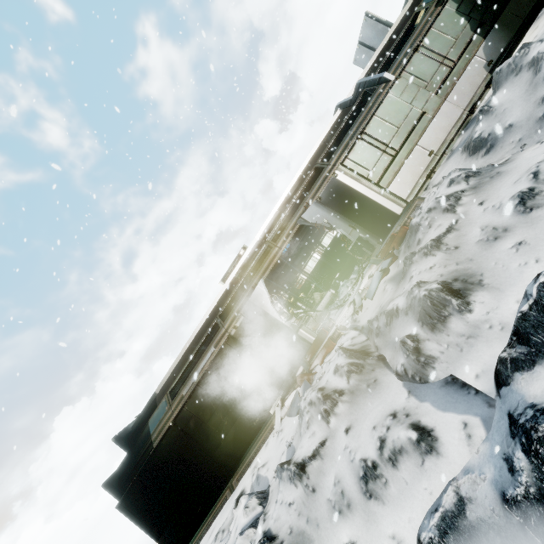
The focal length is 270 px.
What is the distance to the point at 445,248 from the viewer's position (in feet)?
16.9

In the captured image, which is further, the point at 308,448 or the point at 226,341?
the point at 226,341

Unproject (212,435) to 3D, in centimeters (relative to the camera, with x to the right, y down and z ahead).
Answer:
(-203, 562, 934)

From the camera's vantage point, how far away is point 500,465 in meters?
2.69

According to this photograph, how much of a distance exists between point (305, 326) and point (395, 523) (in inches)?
243

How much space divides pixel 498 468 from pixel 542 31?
11.1 meters

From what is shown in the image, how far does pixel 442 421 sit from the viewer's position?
3.55 m

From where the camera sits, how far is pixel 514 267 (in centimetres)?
402

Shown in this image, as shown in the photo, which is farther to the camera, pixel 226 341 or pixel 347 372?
pixel 226 341

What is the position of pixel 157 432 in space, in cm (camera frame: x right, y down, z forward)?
(-423, 593, 1007)

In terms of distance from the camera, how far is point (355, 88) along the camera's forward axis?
436 inches

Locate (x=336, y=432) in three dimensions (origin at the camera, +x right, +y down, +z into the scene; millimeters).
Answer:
(1138, 2842, 4824)

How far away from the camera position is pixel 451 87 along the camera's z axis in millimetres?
9234

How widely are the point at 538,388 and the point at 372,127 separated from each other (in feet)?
30.0

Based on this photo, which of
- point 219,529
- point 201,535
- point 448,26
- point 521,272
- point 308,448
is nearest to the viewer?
point 521,272

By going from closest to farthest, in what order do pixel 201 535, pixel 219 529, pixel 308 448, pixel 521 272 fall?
1. pixel 521 272
2. pixel 308 448
3. pixel 219 529
4. pixel 201 535

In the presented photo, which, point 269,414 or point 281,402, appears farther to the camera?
point 269,414

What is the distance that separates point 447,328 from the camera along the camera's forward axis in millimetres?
4258

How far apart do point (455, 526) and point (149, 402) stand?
43.1ft

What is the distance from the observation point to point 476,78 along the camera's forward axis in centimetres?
917

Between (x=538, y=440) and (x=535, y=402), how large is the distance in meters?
0.38

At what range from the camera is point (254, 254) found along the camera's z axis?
12055mm

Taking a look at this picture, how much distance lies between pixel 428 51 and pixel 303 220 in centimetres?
745
